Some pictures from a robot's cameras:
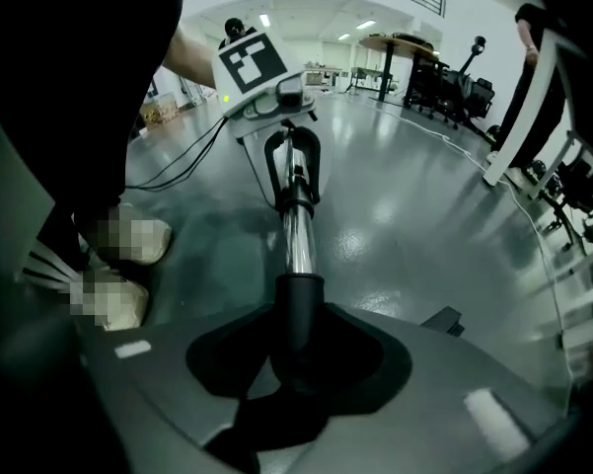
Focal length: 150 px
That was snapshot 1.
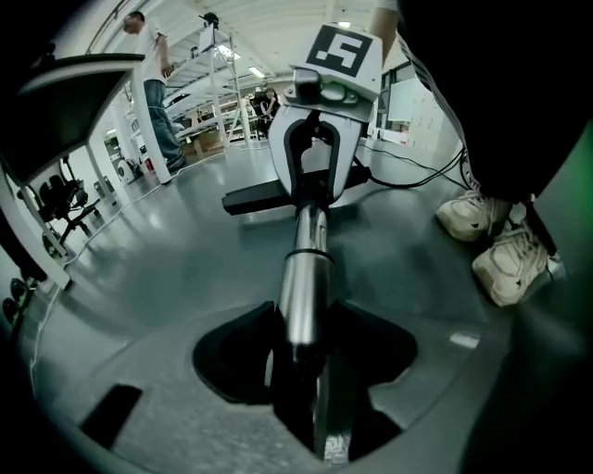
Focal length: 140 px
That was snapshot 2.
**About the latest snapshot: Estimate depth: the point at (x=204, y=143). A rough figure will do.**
about 1.33 m

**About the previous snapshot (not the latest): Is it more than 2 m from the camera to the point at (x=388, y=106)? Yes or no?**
no

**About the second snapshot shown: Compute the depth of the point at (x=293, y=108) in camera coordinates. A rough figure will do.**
about 0.14 m

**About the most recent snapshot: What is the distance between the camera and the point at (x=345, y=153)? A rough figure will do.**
about 0.14 m

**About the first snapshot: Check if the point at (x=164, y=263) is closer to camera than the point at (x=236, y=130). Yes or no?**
no

